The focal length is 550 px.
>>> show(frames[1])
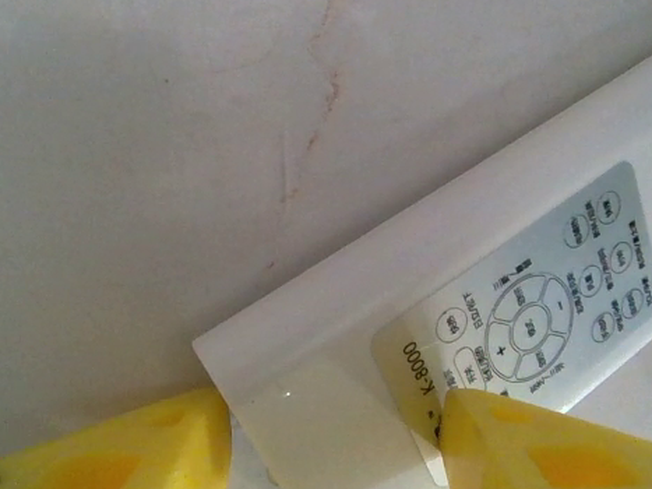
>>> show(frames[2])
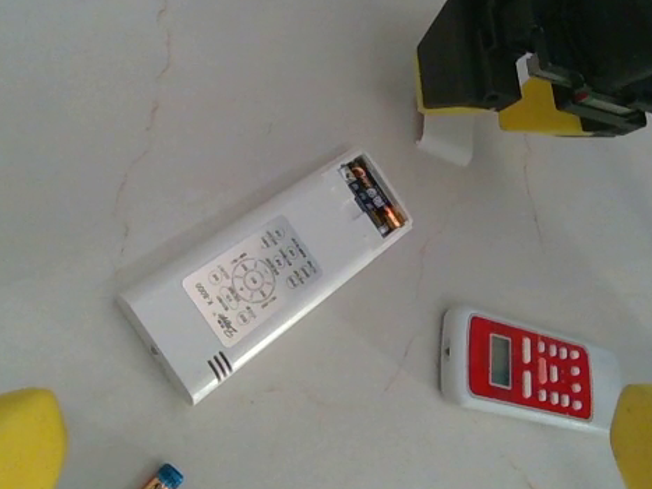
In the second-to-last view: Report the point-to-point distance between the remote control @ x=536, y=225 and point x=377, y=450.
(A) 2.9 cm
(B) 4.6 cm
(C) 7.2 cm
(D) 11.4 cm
B
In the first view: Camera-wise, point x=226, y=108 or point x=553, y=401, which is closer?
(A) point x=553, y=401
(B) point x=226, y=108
B
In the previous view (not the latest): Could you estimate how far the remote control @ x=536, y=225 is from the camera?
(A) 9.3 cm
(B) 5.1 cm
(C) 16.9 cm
A
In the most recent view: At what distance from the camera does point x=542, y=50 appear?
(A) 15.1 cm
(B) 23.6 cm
B
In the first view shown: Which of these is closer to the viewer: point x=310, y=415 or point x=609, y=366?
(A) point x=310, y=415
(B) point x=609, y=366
A
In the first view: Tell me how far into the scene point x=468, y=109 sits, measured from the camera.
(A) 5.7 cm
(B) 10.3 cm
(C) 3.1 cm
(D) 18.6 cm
B
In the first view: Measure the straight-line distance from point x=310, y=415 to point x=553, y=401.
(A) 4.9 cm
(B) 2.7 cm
A
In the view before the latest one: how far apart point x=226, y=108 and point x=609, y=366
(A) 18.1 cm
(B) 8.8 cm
B
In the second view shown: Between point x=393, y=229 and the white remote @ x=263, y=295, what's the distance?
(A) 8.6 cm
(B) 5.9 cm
A
